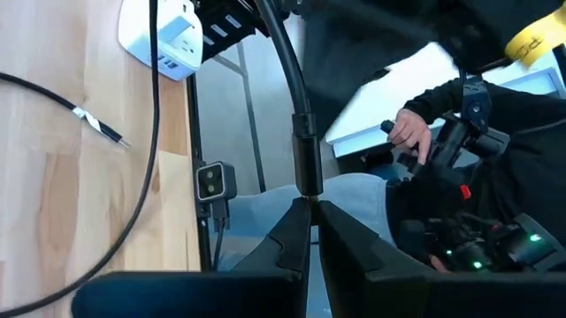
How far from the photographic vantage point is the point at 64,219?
0.248 m

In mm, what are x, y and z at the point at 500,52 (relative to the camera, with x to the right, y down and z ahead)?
(119, -60, 157)

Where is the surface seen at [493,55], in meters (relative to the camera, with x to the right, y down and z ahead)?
(0.118, -0.060, 0.160)

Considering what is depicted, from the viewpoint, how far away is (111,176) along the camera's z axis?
29.5 cm

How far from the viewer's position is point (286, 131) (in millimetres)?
2543

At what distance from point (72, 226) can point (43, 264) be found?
3.5 cm

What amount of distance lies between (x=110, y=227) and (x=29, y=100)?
0.439 ft

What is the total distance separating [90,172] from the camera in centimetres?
27.8

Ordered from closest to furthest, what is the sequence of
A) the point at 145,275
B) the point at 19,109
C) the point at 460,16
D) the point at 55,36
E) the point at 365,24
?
the point at 145,275 → the point at 365,24 → the point at 460,16 → the point at 19,109 → the point at 55,36

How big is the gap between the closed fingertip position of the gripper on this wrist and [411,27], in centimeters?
8.8

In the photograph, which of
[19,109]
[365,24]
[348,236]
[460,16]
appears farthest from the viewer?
[19,109]

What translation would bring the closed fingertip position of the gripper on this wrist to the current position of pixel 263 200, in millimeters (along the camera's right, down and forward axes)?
(-83, 110, 851)

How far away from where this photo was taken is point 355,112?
3183 millimetres

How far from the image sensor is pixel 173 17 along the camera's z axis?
1.094 ft

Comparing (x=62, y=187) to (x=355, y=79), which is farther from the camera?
(x=62, y=187)

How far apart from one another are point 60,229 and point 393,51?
28.9 cm

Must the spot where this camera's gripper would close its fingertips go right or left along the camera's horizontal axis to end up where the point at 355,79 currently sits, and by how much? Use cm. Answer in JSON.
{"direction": "right", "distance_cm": 2.4}

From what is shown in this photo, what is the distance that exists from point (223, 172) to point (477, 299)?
34.8cm

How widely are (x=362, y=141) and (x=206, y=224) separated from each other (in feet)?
10.149

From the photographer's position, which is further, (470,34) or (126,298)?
(470,34)

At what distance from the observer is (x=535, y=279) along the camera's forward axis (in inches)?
1.35

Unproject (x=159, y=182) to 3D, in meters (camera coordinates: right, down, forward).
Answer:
(-0.150, 0.025, 0.342)

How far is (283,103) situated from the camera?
2645 mm

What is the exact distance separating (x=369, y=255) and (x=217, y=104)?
1.828 m

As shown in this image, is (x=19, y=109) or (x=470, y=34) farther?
(x=19, y=109)

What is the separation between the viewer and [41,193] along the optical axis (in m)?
0.239

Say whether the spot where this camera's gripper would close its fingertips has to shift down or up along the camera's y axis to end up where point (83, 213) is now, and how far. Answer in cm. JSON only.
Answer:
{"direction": "down", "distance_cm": 2.9}
